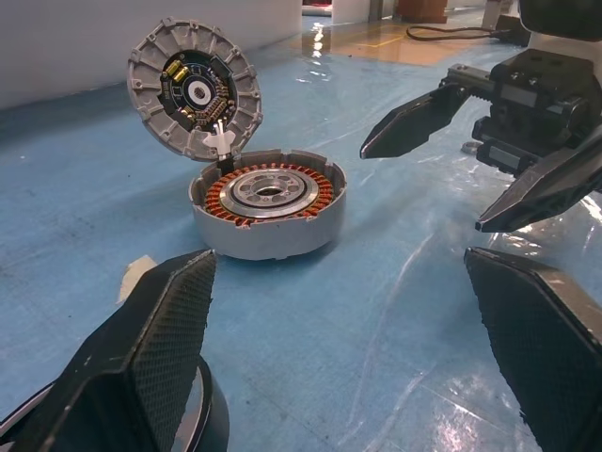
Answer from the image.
the surface at <289, 345> depth (from camera) (centimeters): 16
the surface at <307, 346> depth (from camera) (centimeters): 16
the surface at <497, 268> depth (from camera) (centimeters): 9
